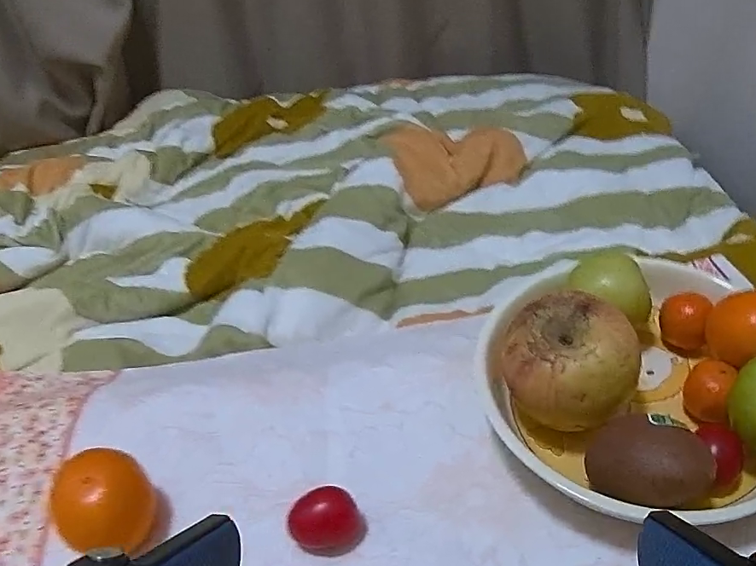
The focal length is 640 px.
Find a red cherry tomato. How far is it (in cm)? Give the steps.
Location: (322, 519)
Edges: (297, 545), (355, 501)
Size in pixels = √((355 - 297)² + (545 - 501)²) = 73 px
True size ≈ 3.5 cm
Distance from the camera = focal length × true size / size in pixels = 640 × 3.5 / 73 = 30.7 cm
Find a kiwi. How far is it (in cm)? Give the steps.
Location: (648, 459)
Edges: (636, 504), (663, 426)
Size in pixels = √((663 - 636)² + (504 - 426)²) = 83 px
True size ≈ 3.8 cm
Distance from the camera = focal length × true size / size in pixels = 640 × 3.8 / 83 = 29.3 cm
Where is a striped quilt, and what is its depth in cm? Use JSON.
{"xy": [267, 207], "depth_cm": 87.9}
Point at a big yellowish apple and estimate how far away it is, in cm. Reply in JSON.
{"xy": [567, 362], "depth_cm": 30.1}
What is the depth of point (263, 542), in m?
0.305
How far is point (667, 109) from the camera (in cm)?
123.3
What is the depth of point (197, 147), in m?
1.035
